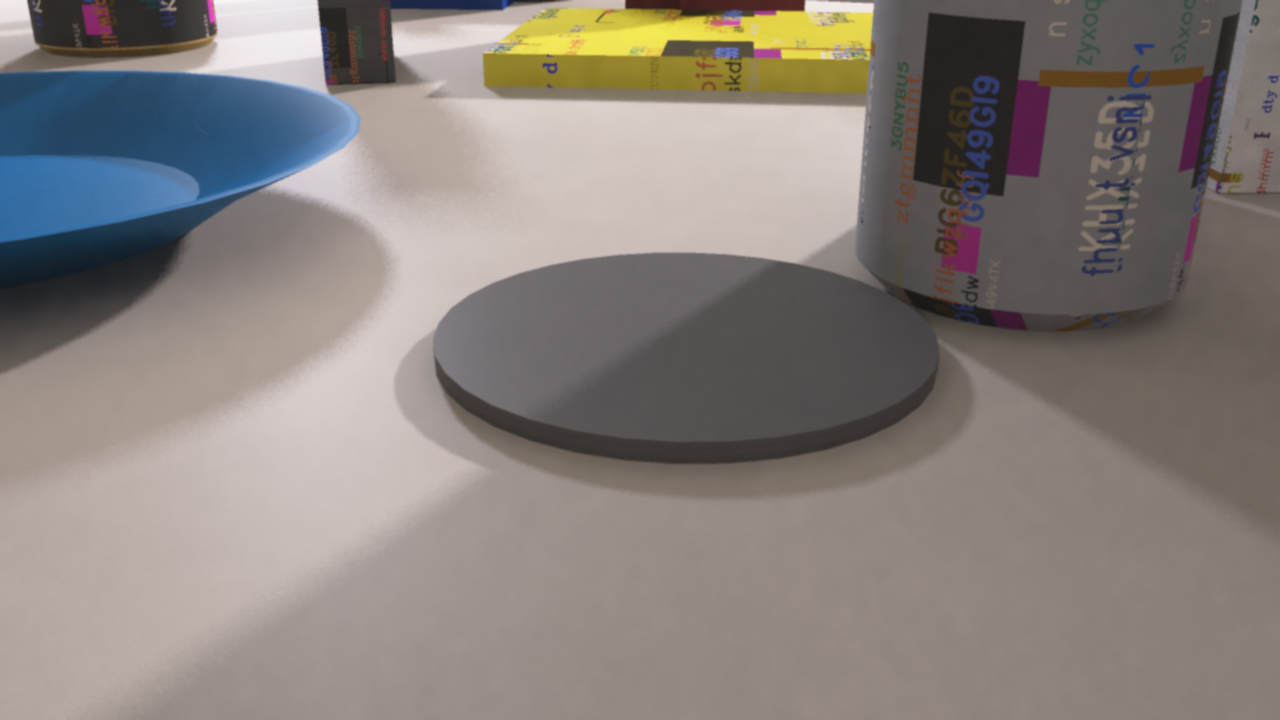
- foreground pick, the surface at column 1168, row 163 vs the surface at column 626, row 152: The surface at column 1168, row 163.
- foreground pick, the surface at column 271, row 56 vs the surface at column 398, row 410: The surface at column 398, row 410.
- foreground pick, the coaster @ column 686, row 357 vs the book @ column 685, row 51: The coaster.
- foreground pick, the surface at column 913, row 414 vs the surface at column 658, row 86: The surface at column 913, row 414.
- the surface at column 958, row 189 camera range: 23.6 cm.
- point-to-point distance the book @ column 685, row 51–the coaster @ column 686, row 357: 30.7 cm.
